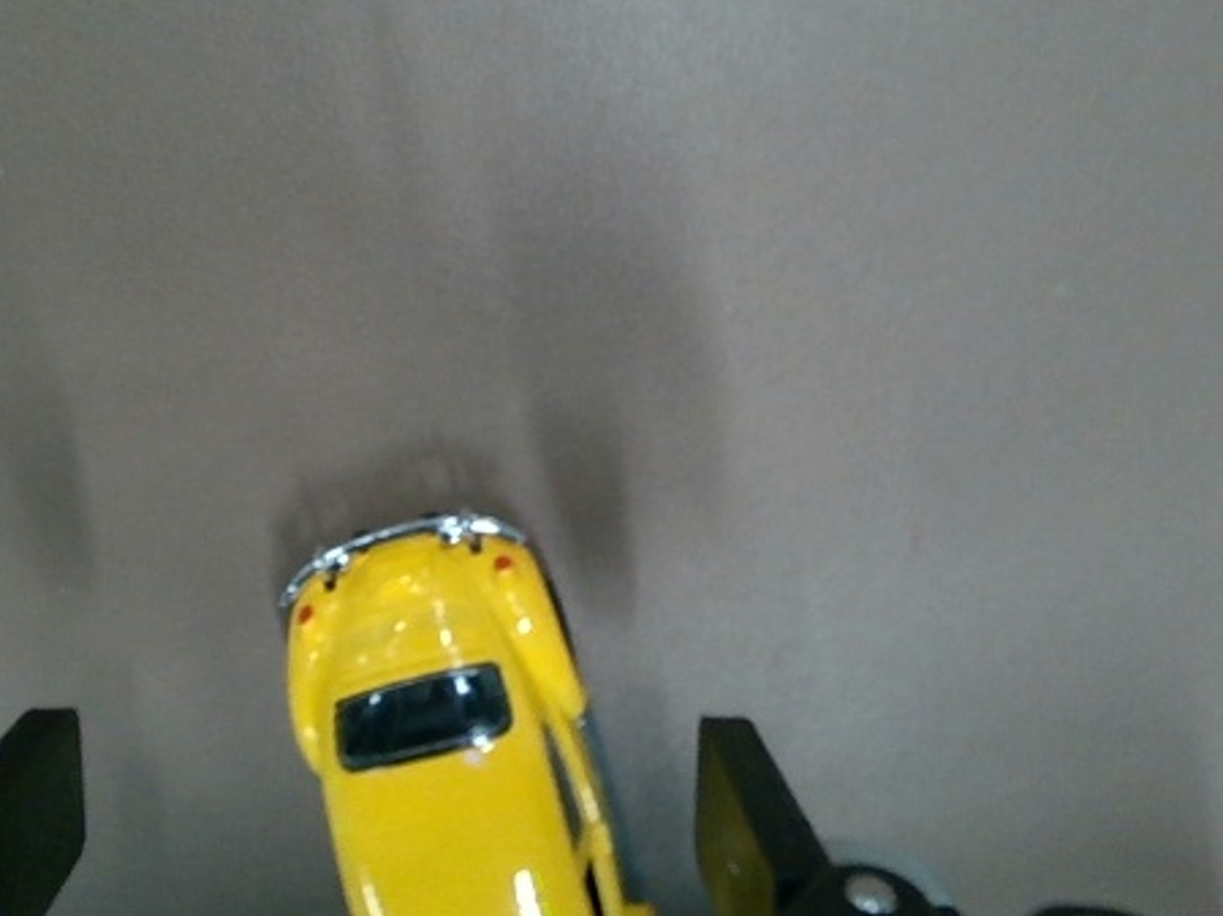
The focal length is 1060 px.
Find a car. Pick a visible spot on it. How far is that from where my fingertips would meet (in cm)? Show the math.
Where the fingertips would meet: pixel (398, 741), depth ≈ 16.4 cm
Car: pixel (436, 686), depth ≈ 14.5 cm
Forward = object depth - fingertip depth = 14.5 - 16.4 = -1.9 cm
Right of the fingertips ≈ 0.6 cm
Down from the fingertips ≈ -1.4 cm
Total distance = √(forward² + right² + down²) = √((-1.9)² + 0.6² + (-1.4)²) = 2.4 cm
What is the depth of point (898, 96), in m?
0.152
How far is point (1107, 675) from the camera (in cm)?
16.3
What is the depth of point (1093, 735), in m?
0.164
